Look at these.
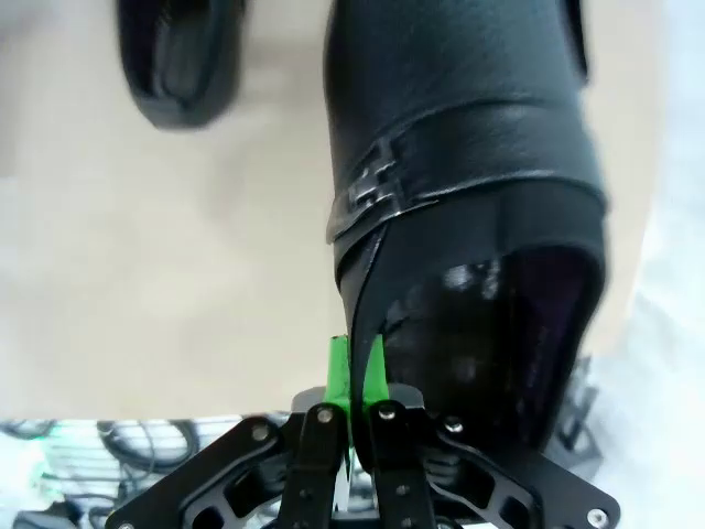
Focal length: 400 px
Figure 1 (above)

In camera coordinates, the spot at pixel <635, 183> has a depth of 303 millimetres.
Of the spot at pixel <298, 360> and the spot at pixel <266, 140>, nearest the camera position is the spot at pixel <266, 140>.
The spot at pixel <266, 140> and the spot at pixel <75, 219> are 199 millimetres apart.
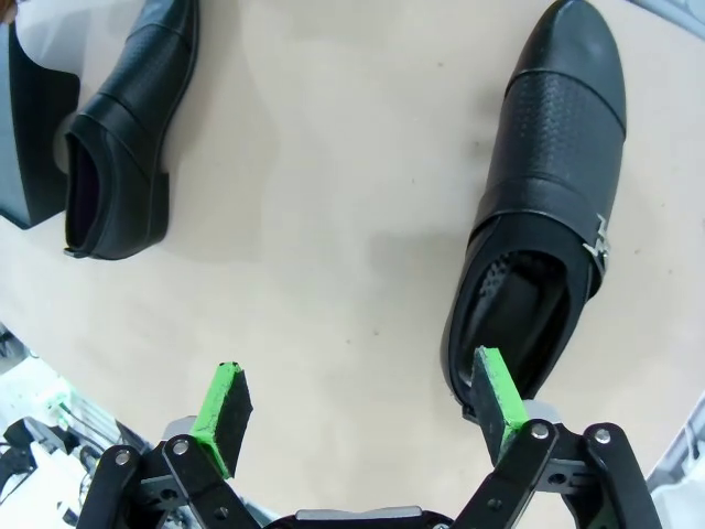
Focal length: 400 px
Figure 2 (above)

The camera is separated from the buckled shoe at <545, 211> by 176 millimetres.
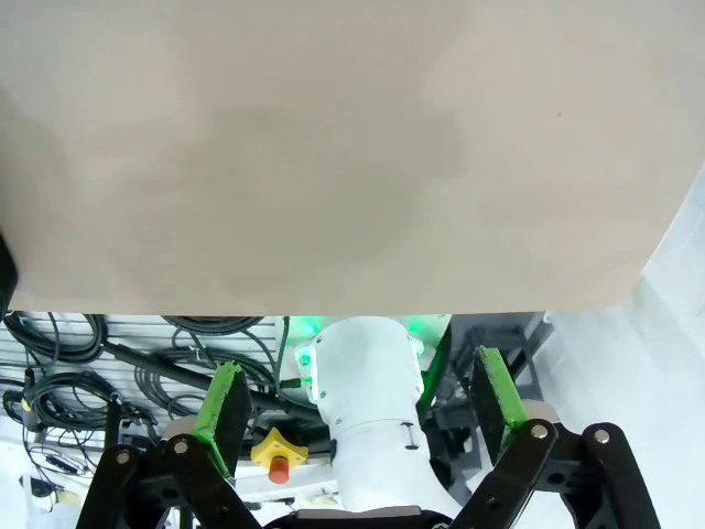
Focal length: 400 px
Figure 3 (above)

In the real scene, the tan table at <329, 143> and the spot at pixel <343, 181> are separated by 24 millimetres, point to point.
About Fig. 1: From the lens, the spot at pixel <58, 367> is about 375 millimetres away.
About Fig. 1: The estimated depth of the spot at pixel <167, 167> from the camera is 301 millimetres.
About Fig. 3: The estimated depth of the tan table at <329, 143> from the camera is 213 millimetres.
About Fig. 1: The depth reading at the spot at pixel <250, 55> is 271 millimetres.
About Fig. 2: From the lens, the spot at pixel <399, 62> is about 270 millimetres away.
